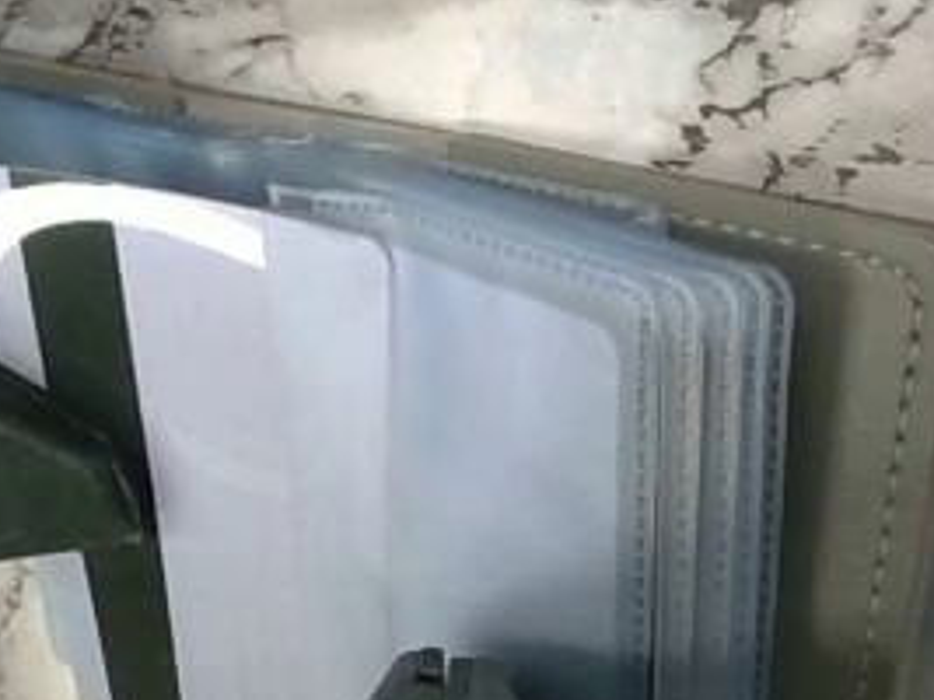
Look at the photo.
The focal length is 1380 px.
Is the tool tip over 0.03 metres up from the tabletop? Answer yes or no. no
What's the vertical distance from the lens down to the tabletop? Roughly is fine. 0.10 metres
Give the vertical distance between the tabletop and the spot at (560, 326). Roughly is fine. 0.02 metres
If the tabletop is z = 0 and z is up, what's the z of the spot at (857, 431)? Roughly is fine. 0.00 metres
